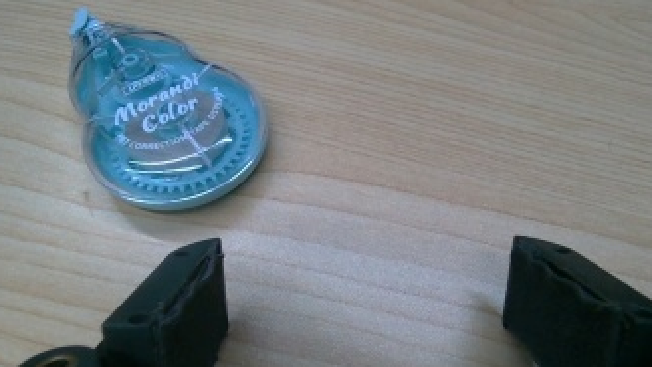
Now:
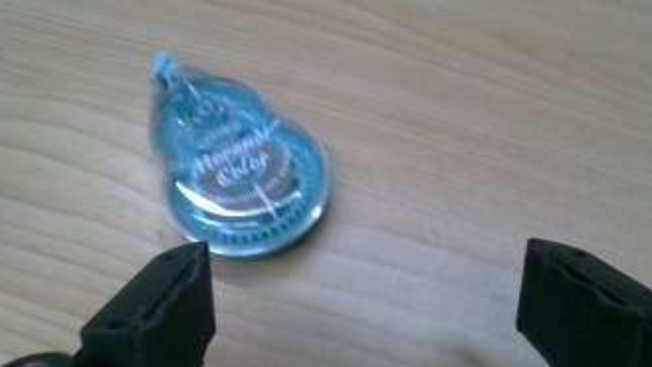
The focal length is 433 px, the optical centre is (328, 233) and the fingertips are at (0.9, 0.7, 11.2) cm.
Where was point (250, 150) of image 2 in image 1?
[178, 96]
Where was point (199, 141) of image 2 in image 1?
[123, 92]
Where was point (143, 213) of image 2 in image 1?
[67, 174]
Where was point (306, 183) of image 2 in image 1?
[242, 132]
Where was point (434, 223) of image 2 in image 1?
[380, 165]
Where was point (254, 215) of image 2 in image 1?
[185, 162]
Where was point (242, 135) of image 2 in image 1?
[170, 84]
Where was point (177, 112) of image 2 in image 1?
[100, 66]
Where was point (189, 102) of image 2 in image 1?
[112, 55]
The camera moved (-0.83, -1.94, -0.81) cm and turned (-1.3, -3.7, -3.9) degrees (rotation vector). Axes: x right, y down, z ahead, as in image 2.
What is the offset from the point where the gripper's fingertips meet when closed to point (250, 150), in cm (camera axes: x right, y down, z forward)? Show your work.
Same point in image 1: (178, 96)
Lens distortion: small
Corrected for the turn = (178, 96) rotated by (1.3, 3.7, 3.9) degrees = (217, 79)
Disparity in y = 79 - 150 = -71 px
Pixels from centre = 79 - 233 = -154 px
Depth = (focal length · move down - pixels from centre · move ahead) / disparity = (433 · (-1.94) - (-154) · (-0.81)) / (-71) = (-840.02 - 124.74) / (-71) = -964.76 / (-71) = 13.6 cm
Right of the camera = (x - centre x) · depth / focal length = (250 - 328) · 13.6 / 433 = -2.4 cm
Down from the camera = (y - centre y) · depth / focal length = (150 - 233) · 13.6 / 433 = -2.6 cm
Offset = (right, down, depth) - fingertips = (-2.4, -2.6, 13.6) - (0.9, 0.7, 11.2) = (-3.3, -3.3, 2.4) cm
Would closing now pinch that exact spot? no
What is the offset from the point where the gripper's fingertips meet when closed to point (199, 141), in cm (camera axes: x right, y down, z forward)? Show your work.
Same point in image 1: (123, 92)
Lens distortion: small
Corrected for the turn = (123, 92) rotated by (1.3, 3.7, 3.9) degrees = (165, 73)
Disparity in y = 73 - 141 = -68 px
Pixels from centre = 73 - 233 = -160 px
Depth = (focal length · move down - pixels from centre · move ahead) / disparity = (433 · (-1.94) - (-160) · (-0.81)) / (-68) = (-840.02 - 129.6) / (-68) = -969.62 / (-68) = 14.3 cm
Right of the camera = (x - centre x) · depth / focal length = (199 - 328) · 14.3 / 433 = -4.3 cm
Down from the camera = (y - centre y) · depth / focal length = (141 - 233) · 14.3 / 433 = -3.0 cm
Offset = (right, down, depth) - fingertips = (-4.3, -3.0, 14.3) - (0.9, 0.7, 11.2) = (-5.2, -3.7, 3.1) cm
Would closing now pinch that exact spot? no
